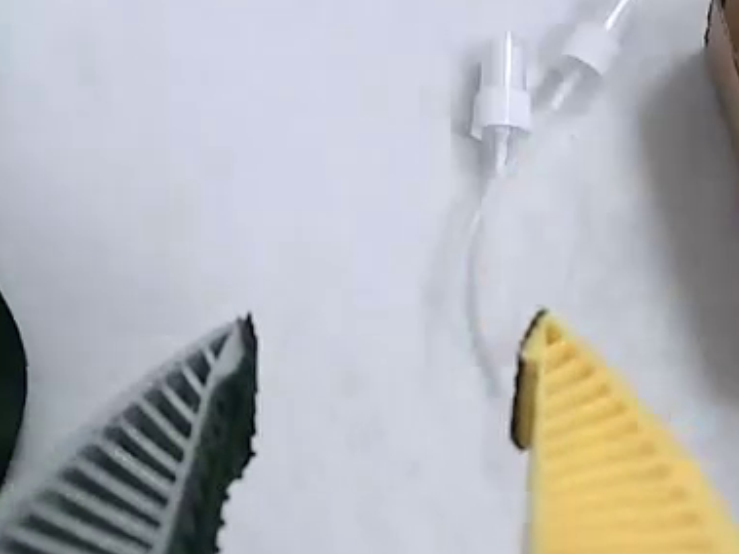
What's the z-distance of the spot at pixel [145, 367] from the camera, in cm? 38.4
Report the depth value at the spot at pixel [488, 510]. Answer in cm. 33.6
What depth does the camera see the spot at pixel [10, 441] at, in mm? 392
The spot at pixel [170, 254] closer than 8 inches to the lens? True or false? False.
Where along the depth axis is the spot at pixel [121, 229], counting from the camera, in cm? 40.2
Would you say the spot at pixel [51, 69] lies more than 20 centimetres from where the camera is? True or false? True.
